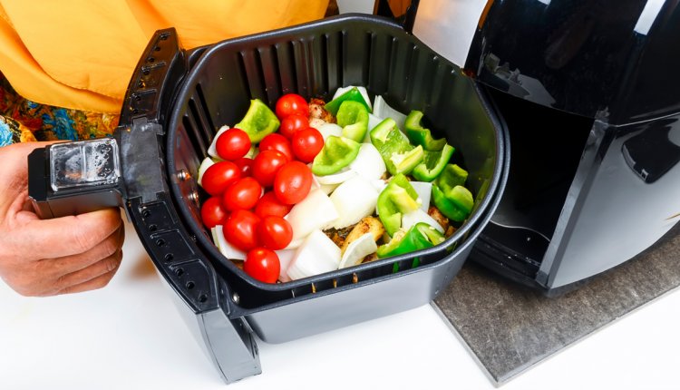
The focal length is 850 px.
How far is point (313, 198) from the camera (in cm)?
59.0
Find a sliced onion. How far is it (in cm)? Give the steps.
Pixel: (311, 215)
Endpoints: (286, 248), (328, 198)
Apparent span = √((328 - 286)² + (248 - 198)²) = 65 px
Actual span ≈ 4.5 cm
Depth = focal length · actual span / apparent span = 850 · 4.5 / 65 = 58.8 cm
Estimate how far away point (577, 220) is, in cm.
53.0
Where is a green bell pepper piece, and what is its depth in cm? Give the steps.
Pixel: (411, 240)
Endpoints: (376, 252), (441, 233)
Apparent span = √((441 - 376)² + (252 - 233)²) = 68 px
Actual span ≈ 4.4 cm
Depth = focal length · actual span / apparent span = 850 · 4.4 / 68 = 55.0 cm
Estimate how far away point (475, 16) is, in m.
0.50
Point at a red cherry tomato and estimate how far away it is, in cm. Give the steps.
Pixel: (293, 182)
Endpoints: (282, 202), (303, 163)
Apparent span = √((303 - 282)² + (202 - 163)²) = 44 px
Actual span ≈ 3.0 cm
Depth = focal length · actual span / apparent span = 850 · 3.0 / 44 = 58.0 cm
